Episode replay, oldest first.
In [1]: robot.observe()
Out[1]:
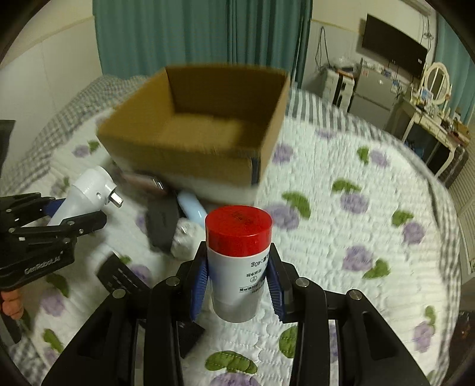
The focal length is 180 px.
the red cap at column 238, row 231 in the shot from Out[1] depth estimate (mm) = 84
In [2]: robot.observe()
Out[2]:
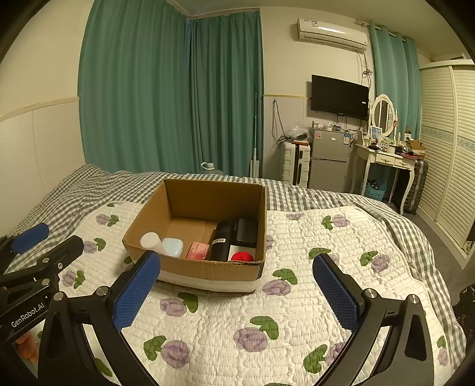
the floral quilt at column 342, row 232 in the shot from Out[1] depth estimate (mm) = 207
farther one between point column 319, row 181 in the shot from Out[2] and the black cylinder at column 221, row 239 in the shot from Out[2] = point column 319, row 181 in the shot from Out[2]
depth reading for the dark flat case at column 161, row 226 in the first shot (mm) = 199
